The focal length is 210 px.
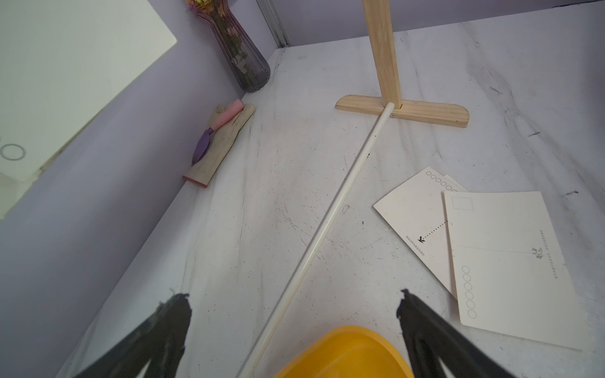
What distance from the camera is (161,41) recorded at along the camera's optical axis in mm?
119

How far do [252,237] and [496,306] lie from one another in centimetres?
33.3

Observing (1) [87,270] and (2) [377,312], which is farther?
(1) [87,270]

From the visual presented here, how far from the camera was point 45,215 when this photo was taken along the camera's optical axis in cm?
39.3

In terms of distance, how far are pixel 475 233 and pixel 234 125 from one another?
0.52m

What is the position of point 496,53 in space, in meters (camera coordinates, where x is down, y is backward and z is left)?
(-0.208, -0.355, -0.333)

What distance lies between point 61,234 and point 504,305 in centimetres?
70.1

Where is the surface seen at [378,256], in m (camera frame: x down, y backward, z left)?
(0.089, -0.286, -0.109)

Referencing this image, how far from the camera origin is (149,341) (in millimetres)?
71

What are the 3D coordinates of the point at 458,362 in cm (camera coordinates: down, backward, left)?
(4.9, -6.3, -4.8)

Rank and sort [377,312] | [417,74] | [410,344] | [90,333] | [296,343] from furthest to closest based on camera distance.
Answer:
1. [90,333]
2. [417,74]
3. [296,343]
4. [377,312]
5. [410,344]

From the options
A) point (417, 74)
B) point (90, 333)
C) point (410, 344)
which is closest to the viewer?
point (410, 344)

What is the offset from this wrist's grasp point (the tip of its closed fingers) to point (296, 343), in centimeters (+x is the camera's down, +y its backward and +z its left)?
(14.3, -18.3, 0.1)

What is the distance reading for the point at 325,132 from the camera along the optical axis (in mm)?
433

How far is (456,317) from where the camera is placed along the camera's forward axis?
228 mm

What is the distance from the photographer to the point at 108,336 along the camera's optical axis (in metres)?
0.42

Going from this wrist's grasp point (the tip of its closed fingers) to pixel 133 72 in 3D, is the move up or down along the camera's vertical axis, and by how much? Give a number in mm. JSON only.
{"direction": "up", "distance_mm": 107}

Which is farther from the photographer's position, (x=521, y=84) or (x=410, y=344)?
(x=521, y=84)

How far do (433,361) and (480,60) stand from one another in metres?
0.46

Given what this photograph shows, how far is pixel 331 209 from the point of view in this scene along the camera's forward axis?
327mm

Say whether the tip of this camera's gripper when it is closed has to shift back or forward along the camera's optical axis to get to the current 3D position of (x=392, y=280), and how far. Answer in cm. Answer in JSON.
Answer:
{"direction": "forward", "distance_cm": 17.1}

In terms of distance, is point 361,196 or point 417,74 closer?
point 361,196

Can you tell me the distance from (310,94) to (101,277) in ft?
2.04

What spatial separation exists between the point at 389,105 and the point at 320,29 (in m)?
0.43

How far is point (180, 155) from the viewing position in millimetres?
562

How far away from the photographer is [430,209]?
0.28m

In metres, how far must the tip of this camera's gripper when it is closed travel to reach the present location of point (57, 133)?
0.13
